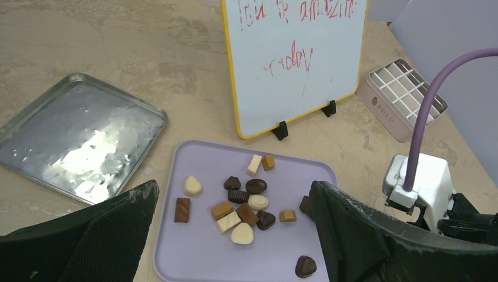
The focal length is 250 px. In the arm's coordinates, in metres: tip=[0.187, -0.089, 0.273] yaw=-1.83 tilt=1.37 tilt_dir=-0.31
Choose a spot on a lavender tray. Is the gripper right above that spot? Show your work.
Lavender tray: pixel (198, 255)
Spot straight below the gripper: (197, 249)
Offset right in the image ≈ 0.002 m
Offset up in the image ≈ -0.009 m
Image right, in the arm's axes = (cos(yaw), sin(yaw)) = (cos(-1.83), sin(-1.83)) = (-0.256, -0.967)
Image up, in the arm's axes = (-sin(yaw), cos(yaw)) = (0.967, -0.256)
Move = offset right × image right + offset up × image up = 0.002 × (-0.256, -0.967) + (-0.009) × (0.967, -0.256) = (-0.009, 0.000) m
New position = tip + move = (0.187, -0.089) + (-0.009, 0.000) = (0.178, -0.089) m
Distance to move = √((-0.009)² + 0.000²) = 0.009 m
Lined up (within 0.02 m)? 0.009 < 0.02, so yes
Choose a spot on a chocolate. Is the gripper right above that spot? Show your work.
Chocolate: pixel (256, 185)
Spot straight below the gripper: (197, 249)
Offset right in the image ≈ 0.085 m
Offset up in the image ≈ 0.100 m
Image right, in the arm's axes = (cos(yaw), sin(yaw)) = (cos(-1.83), sin(-1.83)) = (-0.256, -0.967)
Image up, in the arm's axes = (-sin(yaw), cos(yaw)) = (0.967, -0.256)
Move = offset right × image right + offset up × image up = 0.085 × (-0.256, -0.967) + 0.100 × (0.967, -0.256) = (0.075, -0.108) m
New position = tip + move = (0.187, -0.089) + (0.075, -0.108) = (0.262, -0.197) m
Distance to move = √(0.075² + (-0.108)²) = 0.131 m
Lined up (within 0.02 m)? 0.131 ≥ 0.02, so no
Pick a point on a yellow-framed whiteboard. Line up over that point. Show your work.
Yellow-framed whiteboard: pixel (295, 38)
Spot straight below the gripper: (197, 249)
Offset right in the image ≈ 0.117 m
Offset up in the image ≈ 0.324 m
Image right, in the arm's axes = (cos(yaw), sin(yaw)) = (cos(-1.83), sin(-1.83)) = (-0.256, -0.967)
Image up, in the arm's axes = (-sin(yaw), cos(yaw)) = (0.967, -0.256)
Move = offset right × image right + offset up × image up = 0.117 × (-0.256, -0.967) + 0.324 × (0.967, -0.256) = (0.283, -0.196) m
New position = tip + move = (0.187, -0.089) + (0.283, -0.196) = (0.470, -0.285) m
Distance to move = √(0.283² + (-0.196)²) = 0.344 m
Already lined up (within 0.02 m)? 0.344 ≥ 0.02, so no
